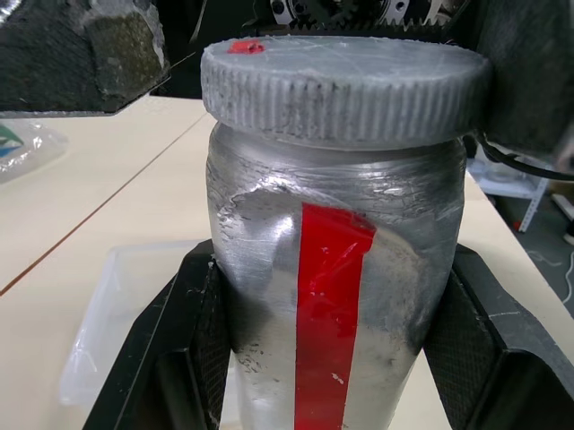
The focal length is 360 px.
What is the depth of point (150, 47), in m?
0.063
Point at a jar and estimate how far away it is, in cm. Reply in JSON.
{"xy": [333, 295], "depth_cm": 6.2}
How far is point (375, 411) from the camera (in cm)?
8.1
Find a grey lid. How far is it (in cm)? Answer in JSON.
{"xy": [342, 84], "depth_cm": 5.0}
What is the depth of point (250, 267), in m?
0.066
